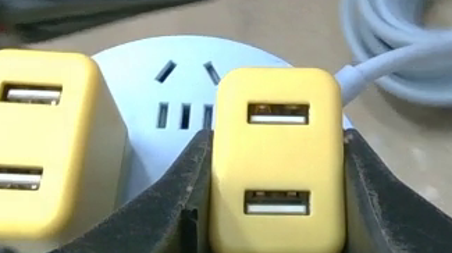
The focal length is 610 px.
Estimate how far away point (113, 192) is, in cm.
14.4
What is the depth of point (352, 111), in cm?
32.9
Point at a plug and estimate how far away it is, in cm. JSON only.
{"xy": [276, 193], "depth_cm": 11.3}
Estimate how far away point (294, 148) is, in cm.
11.5
